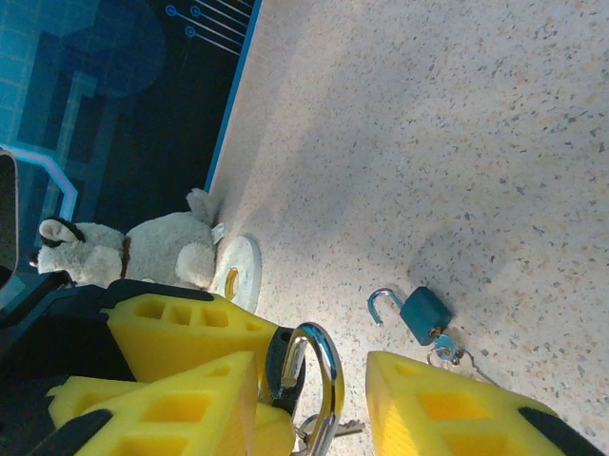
From the lens, the plush toy seen at (144, 249) is about 51.1 cm away.
The z-distance from the camera to the surface at (326, 152) is 35.5 cm.
Comparing how far the white tape roll seen at (239, 271) and the surface at (268, 400) are from the camera, the nearer is the surface at (268, 400).
Between the shackle seen at (328, 375) and the surface at (101, 147), the object deeper in the scene is the surface at (101, 147).
Straight-line distance, the surface at (571, 425) to the white tape roll seen at (239, 271): 35.4 cm.
Looking through the camera, the surface at (300, 74) is about 44.5 cm away.
The surface at (270, 439) sits 10.3 cm from the camera.
The picture puts the surface at (571, 425) at a depth of 15.1 cm.
